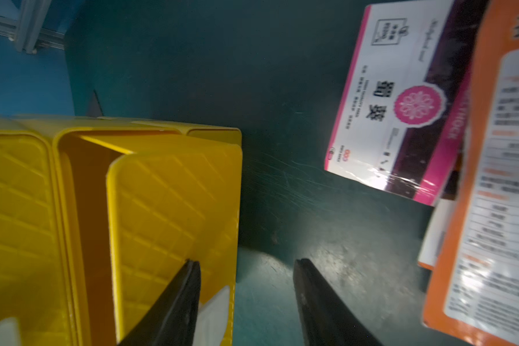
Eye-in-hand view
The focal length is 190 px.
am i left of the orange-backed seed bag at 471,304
yep
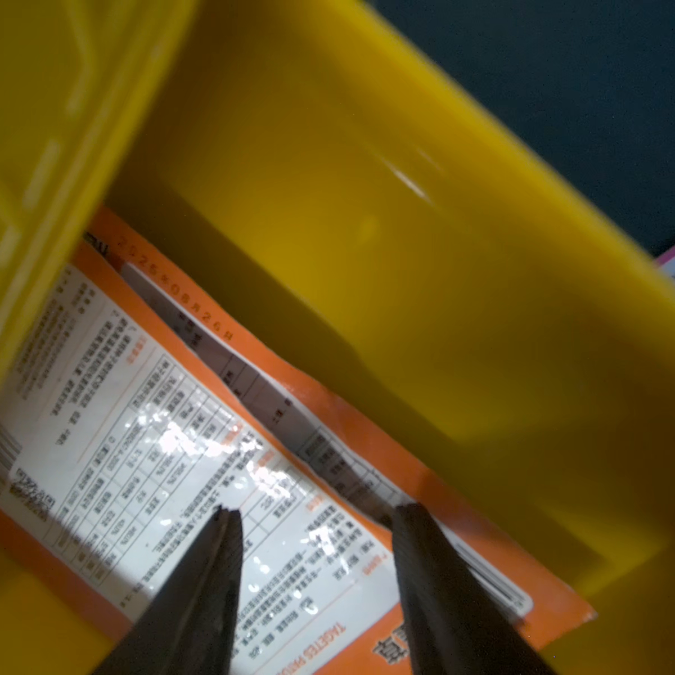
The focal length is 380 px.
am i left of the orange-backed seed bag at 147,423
nope
